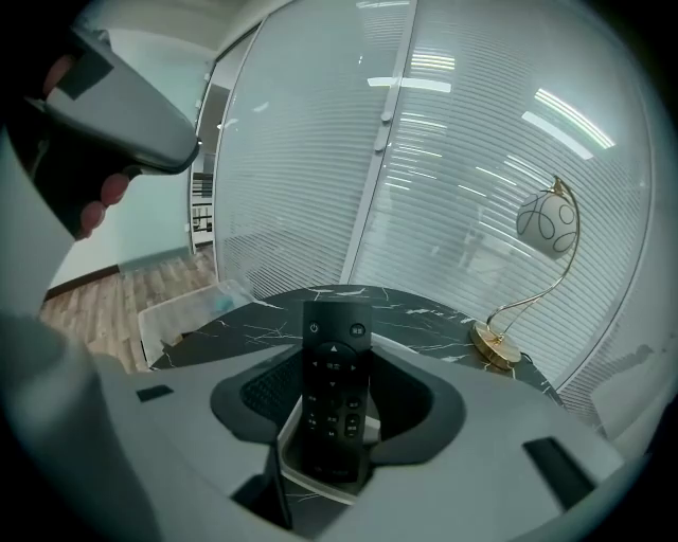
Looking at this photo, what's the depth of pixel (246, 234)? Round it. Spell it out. Eighty-two centimetres.
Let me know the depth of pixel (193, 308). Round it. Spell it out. Seventy-two centimetres.
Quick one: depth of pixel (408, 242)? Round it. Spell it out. Forty-five centimetres.
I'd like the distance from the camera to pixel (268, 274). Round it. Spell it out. Eighty-one centimetres.
